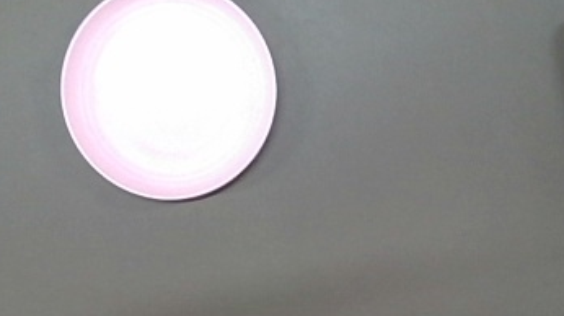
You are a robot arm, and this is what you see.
- Is the pink plate @ (170, 79) too big across to fit between gripper fingers set to 42 cm? Write 1 for yes and 0 for no.
= 0
- Say right or left: which way should the pink plate @ (170, 79) move to be centred horizontally in this photo?
= right
